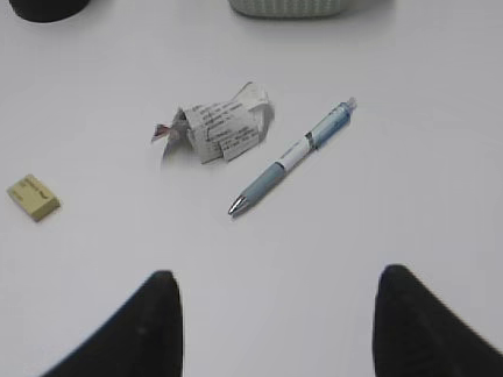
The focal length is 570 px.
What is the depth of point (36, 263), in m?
0.386
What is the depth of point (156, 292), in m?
0.104
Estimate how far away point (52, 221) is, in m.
0.406
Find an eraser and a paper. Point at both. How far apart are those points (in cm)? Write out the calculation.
Eraser: pixel (32, 196), depth ≈ 40.5 cm
Paper: pixel (222, 129), depth ≈ 41.8 cm
Offset across the image ≈ 14.1 cm
Depth offset = 41.8 - 40.5 = 1.3 cm
Straight-line distance = sqrt(offset across the image^2 + depth offset^2) = sqrt(14.1^2 + 1.3^2) = 14.2 cm
